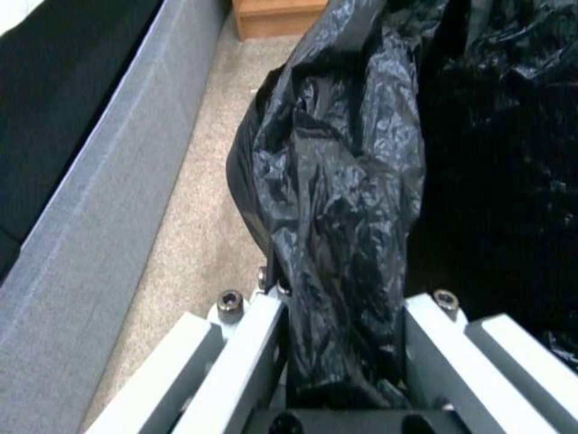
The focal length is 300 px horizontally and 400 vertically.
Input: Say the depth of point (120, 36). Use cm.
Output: About 54 cm.
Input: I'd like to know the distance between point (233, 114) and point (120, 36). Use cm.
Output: About 28 cm.
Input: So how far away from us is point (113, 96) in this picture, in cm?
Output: About 52 cm.
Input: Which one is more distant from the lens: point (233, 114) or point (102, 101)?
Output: Point (233, 114).
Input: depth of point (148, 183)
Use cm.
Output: About 56 cm.
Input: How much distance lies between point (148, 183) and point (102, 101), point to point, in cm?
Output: About 13 cm.
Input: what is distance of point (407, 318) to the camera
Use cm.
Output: About 9 cm.
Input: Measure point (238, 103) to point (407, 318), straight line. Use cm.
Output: About 74 cm.
